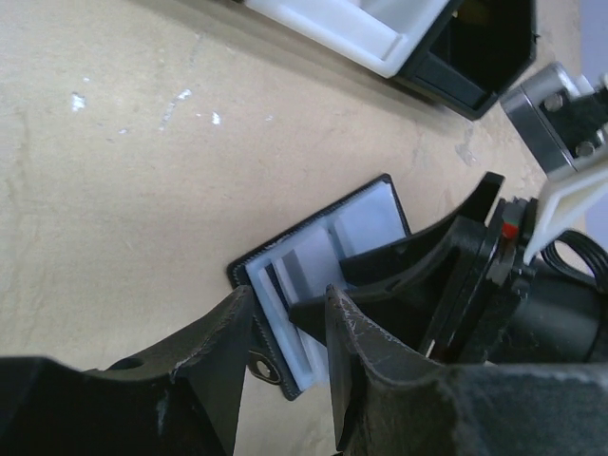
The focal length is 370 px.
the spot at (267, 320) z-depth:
23cm
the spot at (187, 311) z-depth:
21cm
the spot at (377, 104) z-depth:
30cm
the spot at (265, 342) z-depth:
23cm
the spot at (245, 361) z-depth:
13cm
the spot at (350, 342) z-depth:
9cm
